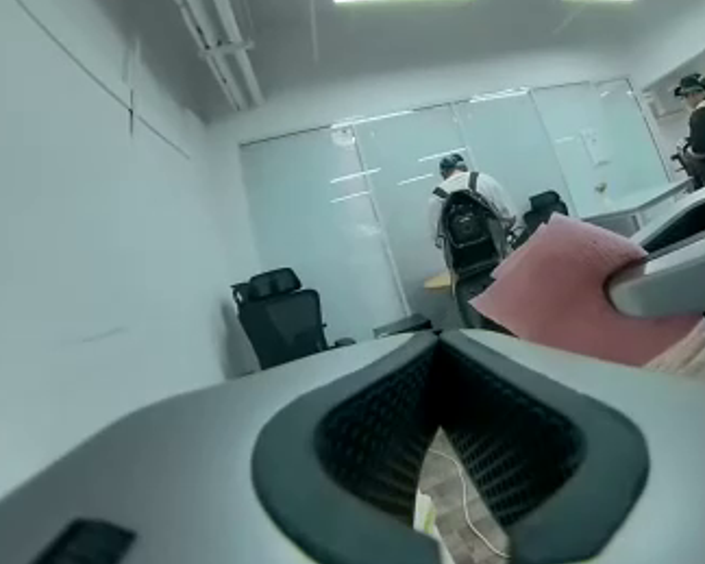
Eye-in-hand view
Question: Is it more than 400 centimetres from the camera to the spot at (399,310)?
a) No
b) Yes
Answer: a)

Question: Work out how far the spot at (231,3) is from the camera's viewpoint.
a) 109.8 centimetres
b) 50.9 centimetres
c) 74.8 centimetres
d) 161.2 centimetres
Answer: d)

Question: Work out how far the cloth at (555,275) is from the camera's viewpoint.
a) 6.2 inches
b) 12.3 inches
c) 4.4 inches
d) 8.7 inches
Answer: a)

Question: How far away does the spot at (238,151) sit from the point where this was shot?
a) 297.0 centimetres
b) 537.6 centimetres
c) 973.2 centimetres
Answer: a)

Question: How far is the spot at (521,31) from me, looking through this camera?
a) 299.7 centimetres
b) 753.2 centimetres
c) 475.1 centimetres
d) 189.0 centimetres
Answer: a)

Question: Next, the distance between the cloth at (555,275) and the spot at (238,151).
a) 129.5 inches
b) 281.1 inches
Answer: a)

